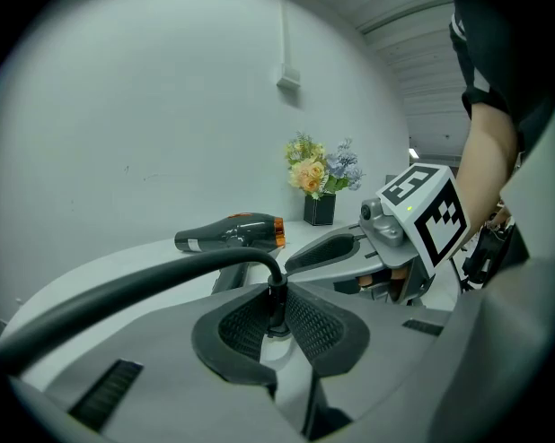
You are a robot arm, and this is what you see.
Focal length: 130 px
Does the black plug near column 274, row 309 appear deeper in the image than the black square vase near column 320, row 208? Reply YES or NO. NO.
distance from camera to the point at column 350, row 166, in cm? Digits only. 36.1
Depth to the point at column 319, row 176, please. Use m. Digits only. 0.311
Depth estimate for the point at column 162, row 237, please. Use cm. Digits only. 36.3
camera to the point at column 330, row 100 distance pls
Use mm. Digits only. 534
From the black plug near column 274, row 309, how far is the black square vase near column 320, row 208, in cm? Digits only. 43.8
